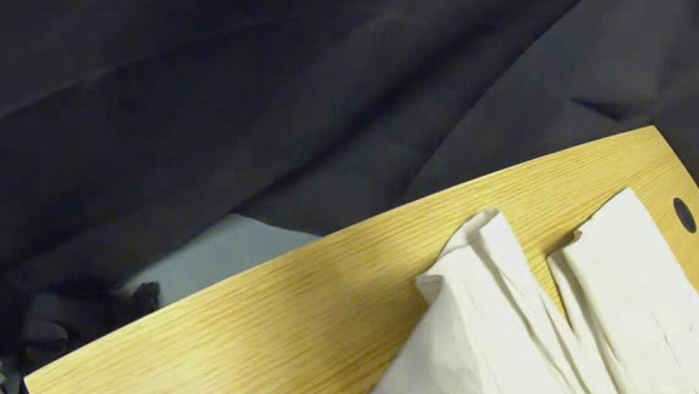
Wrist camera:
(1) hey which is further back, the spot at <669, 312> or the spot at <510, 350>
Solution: I'd go with the spot at <669, 312>.
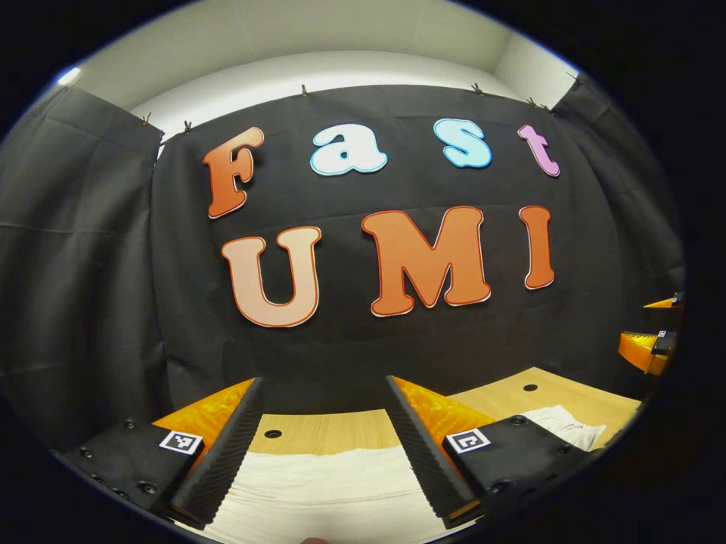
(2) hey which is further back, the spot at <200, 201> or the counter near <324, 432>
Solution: I'd go with the spot at <200, 201>.
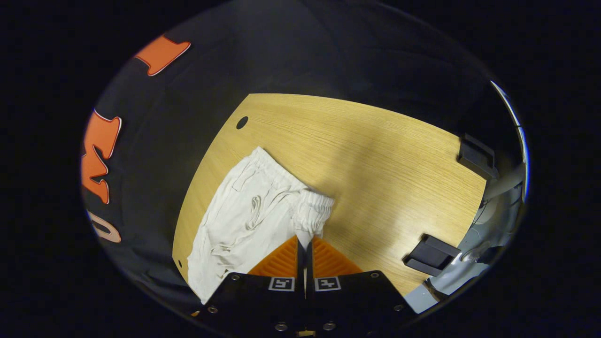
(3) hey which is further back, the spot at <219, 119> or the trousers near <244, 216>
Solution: I'd go with the spot at <219, 119>.
